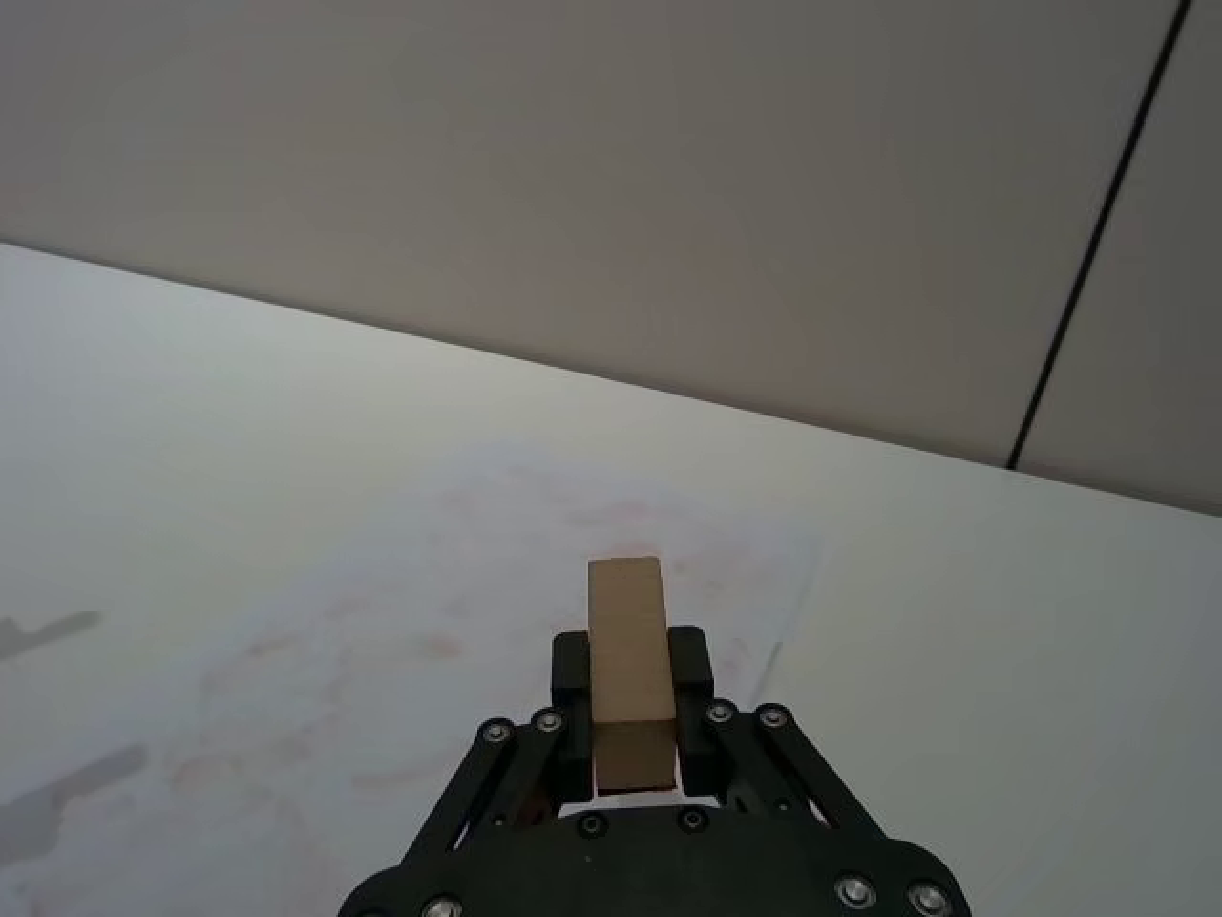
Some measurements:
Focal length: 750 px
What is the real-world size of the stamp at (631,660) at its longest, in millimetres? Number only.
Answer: 52
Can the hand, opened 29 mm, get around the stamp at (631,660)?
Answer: yep
